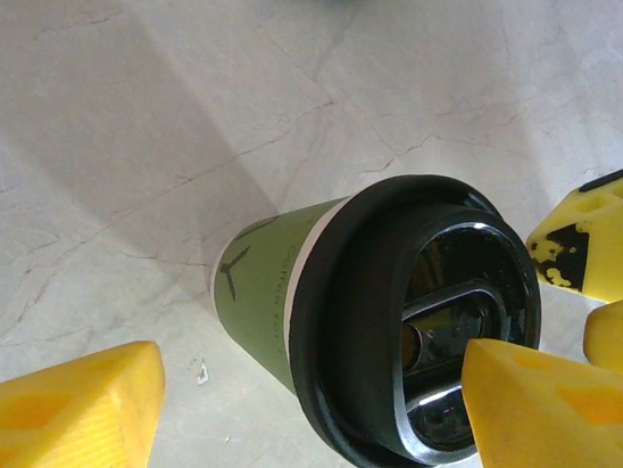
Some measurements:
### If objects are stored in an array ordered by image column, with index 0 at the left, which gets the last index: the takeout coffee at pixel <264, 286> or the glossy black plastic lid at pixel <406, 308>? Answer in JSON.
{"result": "the glossy black plastic lid"}

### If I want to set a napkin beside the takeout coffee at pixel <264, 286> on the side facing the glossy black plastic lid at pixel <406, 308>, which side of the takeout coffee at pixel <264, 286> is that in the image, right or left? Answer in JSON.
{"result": "right"}

